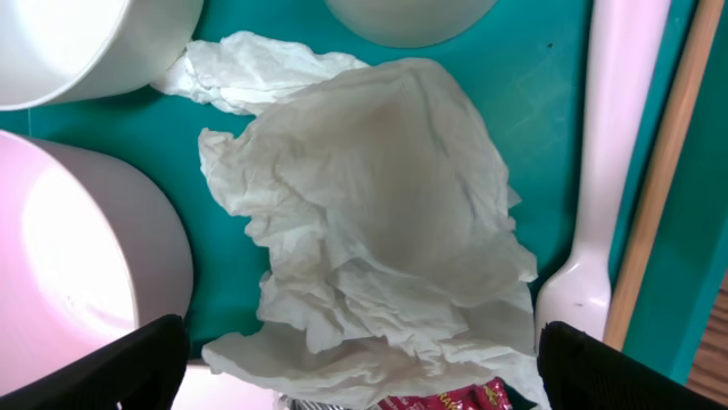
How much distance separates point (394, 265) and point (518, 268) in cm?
3.9

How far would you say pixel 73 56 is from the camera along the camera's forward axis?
0.157 metres

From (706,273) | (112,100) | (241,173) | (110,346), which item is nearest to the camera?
(110,346)

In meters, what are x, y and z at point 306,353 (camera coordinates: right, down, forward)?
(-0.020, 0.051, 0.126)

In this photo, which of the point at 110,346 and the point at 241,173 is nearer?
the point at 110,346

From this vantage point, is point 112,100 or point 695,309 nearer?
point 695,309

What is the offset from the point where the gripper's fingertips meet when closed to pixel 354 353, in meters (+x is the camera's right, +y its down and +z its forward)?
(-0.003, 0.015, 0.027)

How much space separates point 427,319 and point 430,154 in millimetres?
48

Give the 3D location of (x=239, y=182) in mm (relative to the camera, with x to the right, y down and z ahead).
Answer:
(-32, -6, 95)

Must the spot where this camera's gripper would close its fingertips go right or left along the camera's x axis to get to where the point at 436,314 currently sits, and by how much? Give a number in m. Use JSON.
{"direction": "right", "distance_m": 0.021}

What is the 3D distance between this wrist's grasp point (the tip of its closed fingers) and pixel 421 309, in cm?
2.1

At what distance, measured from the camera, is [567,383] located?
0.276 feet

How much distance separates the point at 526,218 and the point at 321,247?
0.079 m

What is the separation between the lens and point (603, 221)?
12.4 centimetres

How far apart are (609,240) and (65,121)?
0.770ft

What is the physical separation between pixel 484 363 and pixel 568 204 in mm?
64

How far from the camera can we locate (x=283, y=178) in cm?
9.3

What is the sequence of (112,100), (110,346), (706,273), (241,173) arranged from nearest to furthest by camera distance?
(110,346)
(241,173)
(706,273)
(112,100)

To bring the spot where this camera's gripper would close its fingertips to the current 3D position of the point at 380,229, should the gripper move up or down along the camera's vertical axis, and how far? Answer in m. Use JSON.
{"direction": "up", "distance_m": 0.027}

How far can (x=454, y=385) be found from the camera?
114 mm

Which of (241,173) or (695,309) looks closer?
(241,173)

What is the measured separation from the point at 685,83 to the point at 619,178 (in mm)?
35

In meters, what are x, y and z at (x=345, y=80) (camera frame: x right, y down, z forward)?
(-0.005, -0.034, 0.100)

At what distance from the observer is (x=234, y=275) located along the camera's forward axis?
16.7 cm

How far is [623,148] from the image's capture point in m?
0.120

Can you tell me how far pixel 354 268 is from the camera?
10.9 cm

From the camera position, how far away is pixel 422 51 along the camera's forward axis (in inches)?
5.31
